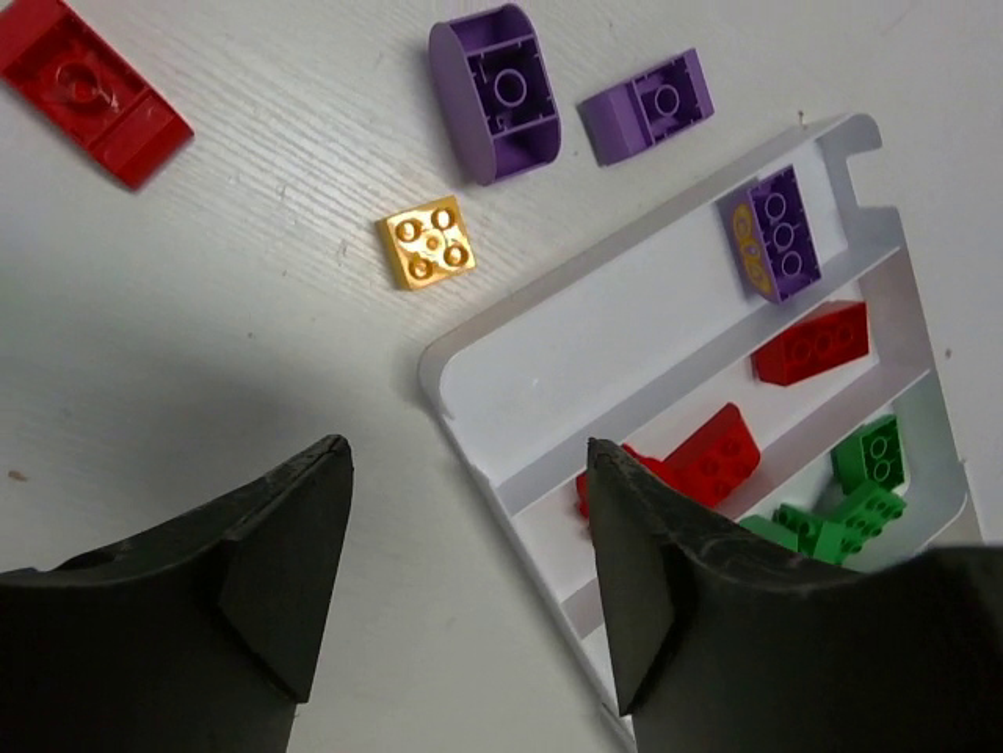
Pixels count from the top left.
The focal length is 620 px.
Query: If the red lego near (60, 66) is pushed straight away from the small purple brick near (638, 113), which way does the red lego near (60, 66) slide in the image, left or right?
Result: Left
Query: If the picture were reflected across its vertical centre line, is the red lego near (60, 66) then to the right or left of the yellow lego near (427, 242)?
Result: Right
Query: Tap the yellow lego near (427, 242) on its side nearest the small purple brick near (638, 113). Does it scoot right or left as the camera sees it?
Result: Left
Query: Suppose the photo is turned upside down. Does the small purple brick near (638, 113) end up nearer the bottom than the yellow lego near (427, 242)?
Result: Yes
